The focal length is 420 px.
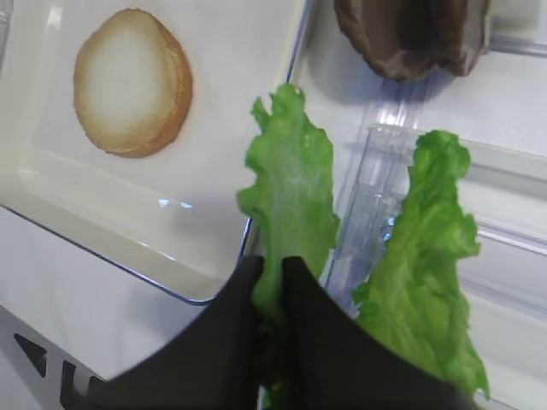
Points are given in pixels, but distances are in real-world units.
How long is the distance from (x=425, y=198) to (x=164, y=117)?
179 millimetres

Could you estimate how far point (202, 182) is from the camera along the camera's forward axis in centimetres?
26.9

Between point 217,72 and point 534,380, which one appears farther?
point 217,72

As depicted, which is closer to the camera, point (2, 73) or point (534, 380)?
point (534, 380)

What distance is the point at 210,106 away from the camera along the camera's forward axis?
0.266 meters

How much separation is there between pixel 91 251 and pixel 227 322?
238 millimetres

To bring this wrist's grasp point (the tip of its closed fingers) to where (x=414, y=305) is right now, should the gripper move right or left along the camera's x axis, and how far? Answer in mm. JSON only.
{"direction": "right", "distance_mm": 45}

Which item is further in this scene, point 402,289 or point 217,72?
point 217,72

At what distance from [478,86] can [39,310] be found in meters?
0.352

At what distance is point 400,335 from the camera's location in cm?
14.0

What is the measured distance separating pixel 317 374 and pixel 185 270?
0.219 m

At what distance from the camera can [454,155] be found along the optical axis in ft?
0.427

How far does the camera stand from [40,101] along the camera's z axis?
0.343 metres

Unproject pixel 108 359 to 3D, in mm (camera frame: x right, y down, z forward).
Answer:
(-121, 121, 304)

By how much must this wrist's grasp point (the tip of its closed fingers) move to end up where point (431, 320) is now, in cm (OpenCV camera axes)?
(4.6, 1.3, 0.1)

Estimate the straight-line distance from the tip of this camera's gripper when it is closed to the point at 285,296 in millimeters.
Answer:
21

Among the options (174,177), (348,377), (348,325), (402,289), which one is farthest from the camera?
(174,177)

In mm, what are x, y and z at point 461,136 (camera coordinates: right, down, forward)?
(90, -27, 204)

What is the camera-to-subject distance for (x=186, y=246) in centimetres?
27.4

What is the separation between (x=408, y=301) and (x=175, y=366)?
0.309 feet

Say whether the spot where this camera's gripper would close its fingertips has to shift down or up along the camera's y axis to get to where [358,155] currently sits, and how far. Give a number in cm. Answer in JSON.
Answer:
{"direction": "up", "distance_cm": 4.5}

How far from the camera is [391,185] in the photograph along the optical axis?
8.54 inches

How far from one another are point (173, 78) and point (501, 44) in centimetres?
18.1

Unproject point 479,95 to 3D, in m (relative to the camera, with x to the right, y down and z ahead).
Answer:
(0.097, -0.046, 0.201)

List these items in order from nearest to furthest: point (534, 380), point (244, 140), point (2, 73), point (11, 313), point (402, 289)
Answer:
1. point (402, 289)
2. point (534, 380)
3. point (244, 140)
4. point (2, 73)
5. point (11, 313)

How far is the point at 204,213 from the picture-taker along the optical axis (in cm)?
26.8

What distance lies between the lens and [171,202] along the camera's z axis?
280mm
